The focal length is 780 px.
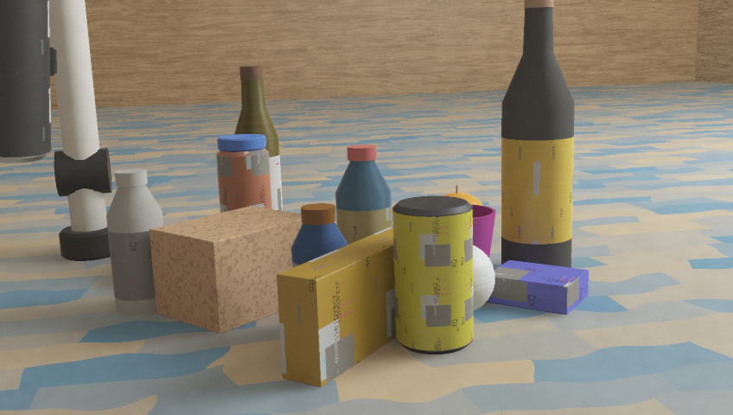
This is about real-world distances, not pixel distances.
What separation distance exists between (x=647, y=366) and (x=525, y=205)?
10.03 inches

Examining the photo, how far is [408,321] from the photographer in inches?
25.34

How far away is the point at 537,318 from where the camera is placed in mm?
720

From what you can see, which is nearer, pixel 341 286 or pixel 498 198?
pixel 341 286

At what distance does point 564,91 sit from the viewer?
2.654ft

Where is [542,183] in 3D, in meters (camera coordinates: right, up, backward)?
(0.183, 0.025, -0.813)

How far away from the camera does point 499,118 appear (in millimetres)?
2674

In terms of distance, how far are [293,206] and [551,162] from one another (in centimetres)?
56.5

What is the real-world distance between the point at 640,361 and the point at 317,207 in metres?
0.291

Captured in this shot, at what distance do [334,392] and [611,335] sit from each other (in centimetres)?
25.3

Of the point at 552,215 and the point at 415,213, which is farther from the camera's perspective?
the point at 552,215

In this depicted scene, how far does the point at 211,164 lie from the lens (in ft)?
5.864

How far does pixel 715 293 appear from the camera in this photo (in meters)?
0.773

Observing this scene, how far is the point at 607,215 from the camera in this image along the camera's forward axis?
3.713 feet

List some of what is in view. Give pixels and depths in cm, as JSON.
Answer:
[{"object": "box", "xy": [539, 286], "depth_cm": 73.5}, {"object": "can", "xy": [433, 273], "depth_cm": 62.6}]

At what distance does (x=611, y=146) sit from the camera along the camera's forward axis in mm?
1863

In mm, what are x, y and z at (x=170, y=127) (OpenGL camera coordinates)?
(-685, 280, -2735)

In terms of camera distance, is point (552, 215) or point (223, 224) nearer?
point (223, 224)
